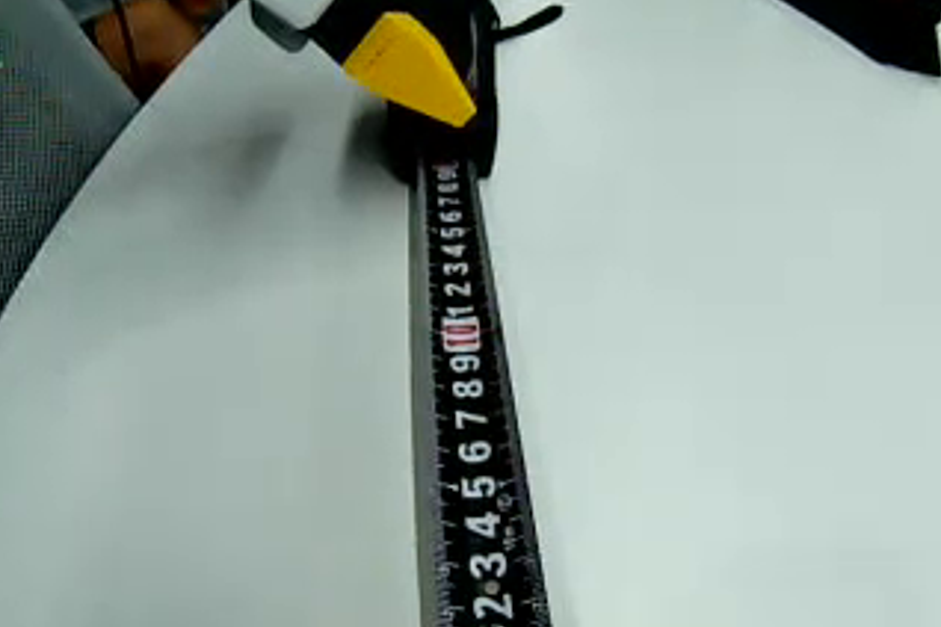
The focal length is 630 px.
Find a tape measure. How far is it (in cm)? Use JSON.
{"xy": [489, 616], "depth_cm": 11.6}
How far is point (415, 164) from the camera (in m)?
0.241
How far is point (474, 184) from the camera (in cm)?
22.5
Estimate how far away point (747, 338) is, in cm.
19.4
